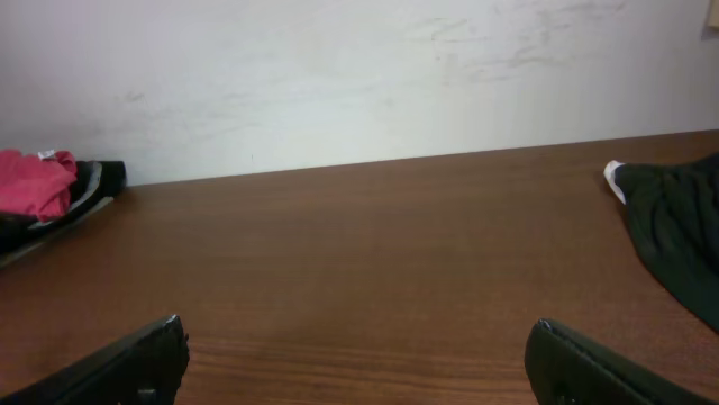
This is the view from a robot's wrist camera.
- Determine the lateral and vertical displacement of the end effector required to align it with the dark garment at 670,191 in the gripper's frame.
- Shift 12.8 in to the right and 3.0 in down.
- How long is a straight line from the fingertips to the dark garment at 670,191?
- About 17.0 in straight-line.
